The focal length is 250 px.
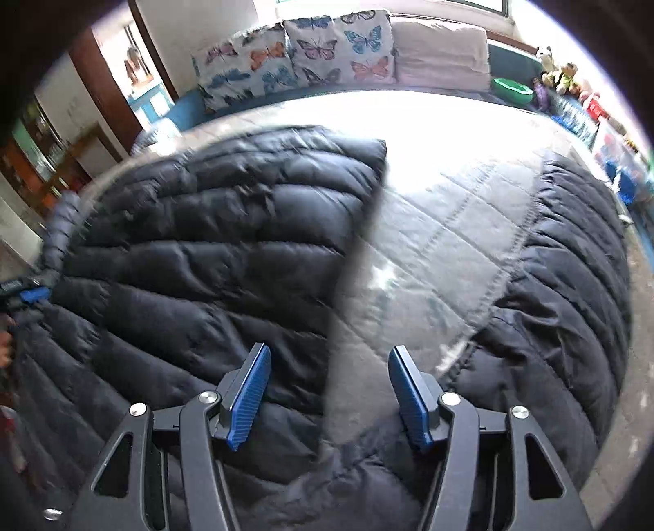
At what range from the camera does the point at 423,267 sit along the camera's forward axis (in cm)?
15.5

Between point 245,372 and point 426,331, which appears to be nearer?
point 245,372

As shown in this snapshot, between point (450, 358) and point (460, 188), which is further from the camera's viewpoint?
point (460, 188)

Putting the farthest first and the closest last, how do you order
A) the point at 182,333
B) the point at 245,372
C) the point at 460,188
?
the point at 460,188 > the point at 182,333 > the point at 245,372

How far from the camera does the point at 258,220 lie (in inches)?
6.31

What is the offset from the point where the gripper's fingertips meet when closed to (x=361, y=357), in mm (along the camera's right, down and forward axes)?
(16, 4, 0)

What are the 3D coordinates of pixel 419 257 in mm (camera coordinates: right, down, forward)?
(61, -16, 159)

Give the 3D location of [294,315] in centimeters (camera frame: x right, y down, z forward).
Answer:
(-1.8, 1.7, 13.2)

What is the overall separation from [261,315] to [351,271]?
0.203ft

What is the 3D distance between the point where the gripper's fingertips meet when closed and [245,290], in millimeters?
60

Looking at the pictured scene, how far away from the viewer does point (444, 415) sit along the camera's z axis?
0.066 metres

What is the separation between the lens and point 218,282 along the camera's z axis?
0.144 m

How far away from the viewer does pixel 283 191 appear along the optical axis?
0.166 metres

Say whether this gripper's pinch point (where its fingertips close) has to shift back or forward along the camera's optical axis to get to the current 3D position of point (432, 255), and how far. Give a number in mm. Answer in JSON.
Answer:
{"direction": "forward", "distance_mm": 30}

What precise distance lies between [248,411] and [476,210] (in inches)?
8.11

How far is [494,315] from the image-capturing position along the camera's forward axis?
0.123 m

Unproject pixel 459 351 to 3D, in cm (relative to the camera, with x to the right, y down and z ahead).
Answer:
(7.1, 3.8, 12.1)

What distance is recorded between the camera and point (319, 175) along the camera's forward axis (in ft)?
0.567

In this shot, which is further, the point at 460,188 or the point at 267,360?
the point at 460,188

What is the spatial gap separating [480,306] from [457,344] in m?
0.031

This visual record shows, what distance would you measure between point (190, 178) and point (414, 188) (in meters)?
0.205

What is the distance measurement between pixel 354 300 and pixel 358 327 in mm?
17

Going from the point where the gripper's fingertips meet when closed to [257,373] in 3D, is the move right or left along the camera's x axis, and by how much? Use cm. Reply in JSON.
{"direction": "left", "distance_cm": 3.0}

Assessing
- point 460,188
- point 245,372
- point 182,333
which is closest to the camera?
point 245,372

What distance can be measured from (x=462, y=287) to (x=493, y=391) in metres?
0.072

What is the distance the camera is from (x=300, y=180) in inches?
6.83

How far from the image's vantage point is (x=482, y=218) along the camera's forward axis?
16.9 cm
